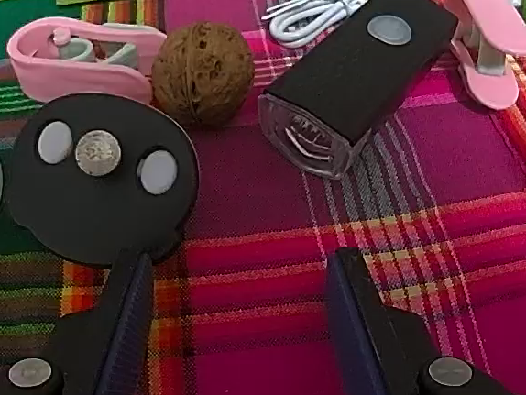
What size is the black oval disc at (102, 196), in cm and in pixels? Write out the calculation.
Actual size ≈ 4.0 cm
Edge pixels: (102, 94), (102, 266)
Apparent size = 266 - 94 = 172 px
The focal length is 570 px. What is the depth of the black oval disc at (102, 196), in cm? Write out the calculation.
Depth = focal length · actual size / apparent size = 570 · 4.0 / 172 = 13.3 cm
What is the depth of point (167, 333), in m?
0.12
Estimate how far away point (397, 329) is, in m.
0.09
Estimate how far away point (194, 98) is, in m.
0.14
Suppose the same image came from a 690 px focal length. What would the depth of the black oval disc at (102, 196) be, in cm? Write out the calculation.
Depth = focal length · actual size / apparent size = 690 · 4.0 / 172 = 16.0 cm
